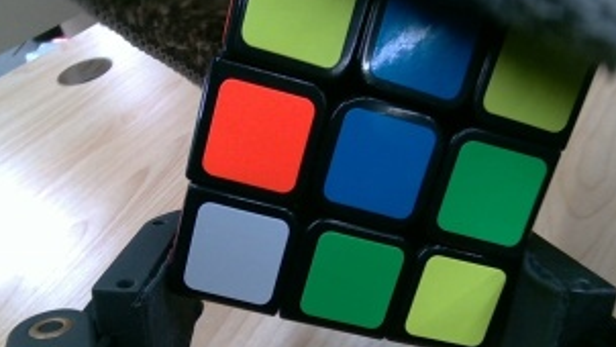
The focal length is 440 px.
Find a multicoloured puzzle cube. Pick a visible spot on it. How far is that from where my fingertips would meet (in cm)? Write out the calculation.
Where the fingertips would meet: at (323, 260), depth ≈ 11.2 cm
Multicoloured puzzle cube: at (390, 109), depth ≈ 7.3 cm
Ahead = object depth - fingertip depth = 7.3 - 11.2 = -3.9 cm
Right of the fingertips ≈ 0.7 cm
Down from the fingertips ≈ -2.7 cm
Total distance = √(ahead² + right² + down²) = √((-3.9)² + 0.7² + (-2.7)²) = 4.8 cm
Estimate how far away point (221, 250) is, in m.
0.08
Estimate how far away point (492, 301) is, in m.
0.08
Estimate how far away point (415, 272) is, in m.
0.08
